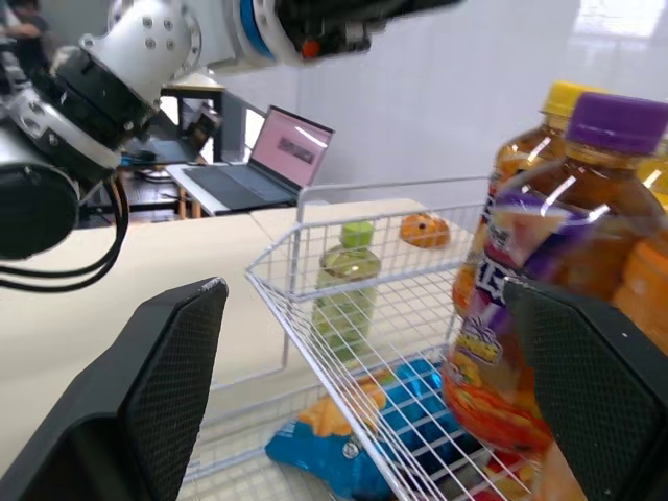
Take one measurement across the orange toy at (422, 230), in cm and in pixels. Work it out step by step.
Physical span: about 7.9 cm
Edge pixels: (401, 230), (448, 230)
Span in pixels = 448 - 401 = 47 px
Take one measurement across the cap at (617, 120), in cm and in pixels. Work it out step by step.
Physical span: about 1.8 cm
Edge pixels: (613, 150), (622, 97)
Span in pixels = sqrt((622 - 613)^2 + (150 - 97)^2) = 54 px
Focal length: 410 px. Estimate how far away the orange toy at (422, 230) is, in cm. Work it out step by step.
Depth = focal length * physical span / span in pixels = 410 * 7.9 / 47 = 68.9 cm
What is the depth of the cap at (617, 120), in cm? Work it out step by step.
Depth = focal length * physical span / span in pixels = 410 * 1.8 / 54 = 13.7 cm
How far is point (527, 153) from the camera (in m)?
0.243
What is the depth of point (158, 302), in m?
0.076
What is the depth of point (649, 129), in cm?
14.2
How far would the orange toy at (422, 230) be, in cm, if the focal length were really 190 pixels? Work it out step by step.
Depth = focal length * physical span / span in pixels = 190 * 7.9 / 47 = 31.9 cm
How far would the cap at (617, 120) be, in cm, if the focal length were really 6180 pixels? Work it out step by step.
Depth = focal length * physical span / span in pixels = 6180 * 1.8 / 54 = 206.0 cm
